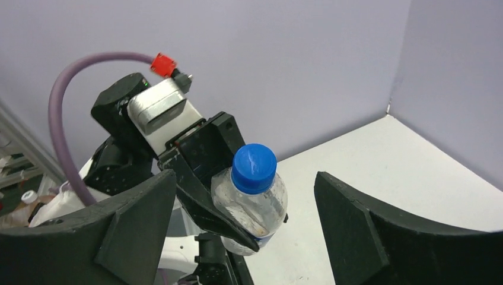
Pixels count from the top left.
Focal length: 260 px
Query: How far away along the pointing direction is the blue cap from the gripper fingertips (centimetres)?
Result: ~1.9 centimetres
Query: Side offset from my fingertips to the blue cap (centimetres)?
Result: 0.6 centimetres right
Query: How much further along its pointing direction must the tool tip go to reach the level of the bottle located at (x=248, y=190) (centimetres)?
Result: ~0.7 centimetres
